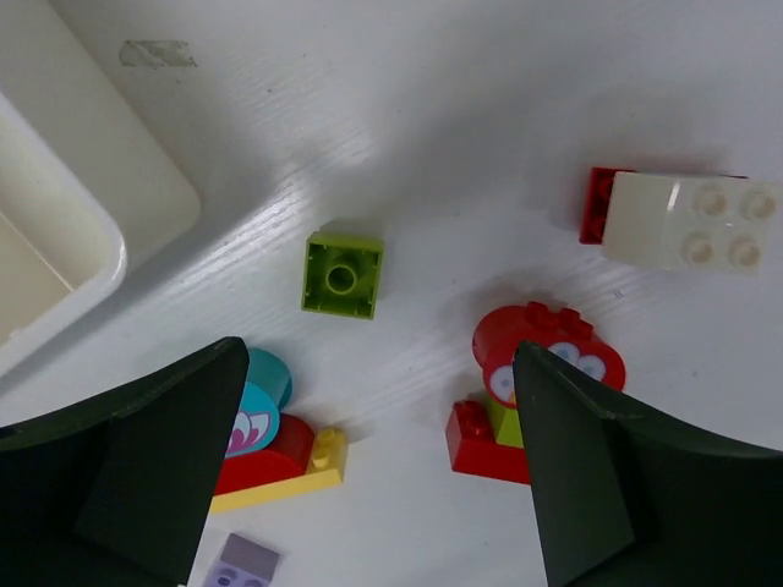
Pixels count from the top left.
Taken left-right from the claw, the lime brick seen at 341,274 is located 0.016 metres to the left.
